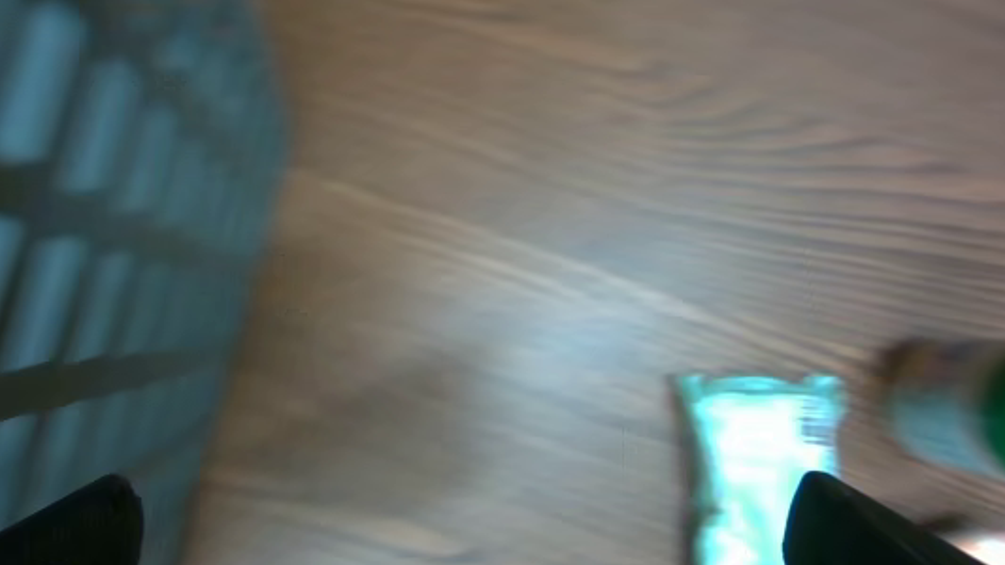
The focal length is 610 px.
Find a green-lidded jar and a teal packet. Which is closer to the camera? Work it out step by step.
Green-lidded jar: pixel (966, 387), depth ≈ 27.4 cm
Teal packet: pixel (766, 419), depth ≈ 30.7 cm
Depths: 27.4 < 30.7
Closer: green-lidded jar
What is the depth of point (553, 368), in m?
0.330
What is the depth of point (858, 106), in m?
0.344
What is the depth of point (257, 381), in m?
0.327
